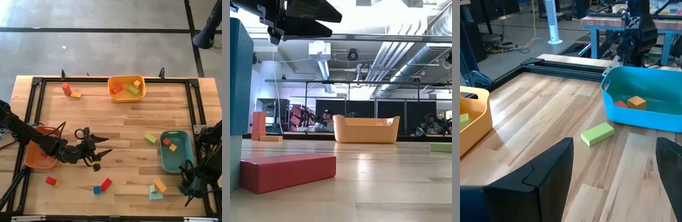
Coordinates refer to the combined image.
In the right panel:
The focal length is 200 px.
is it lined up with the orange block at (x=636, y=101) within 50mm or not no
Would a 400mm advance of the TCP along its approach vector fall short of the orange block at (x=636, y=101)? no
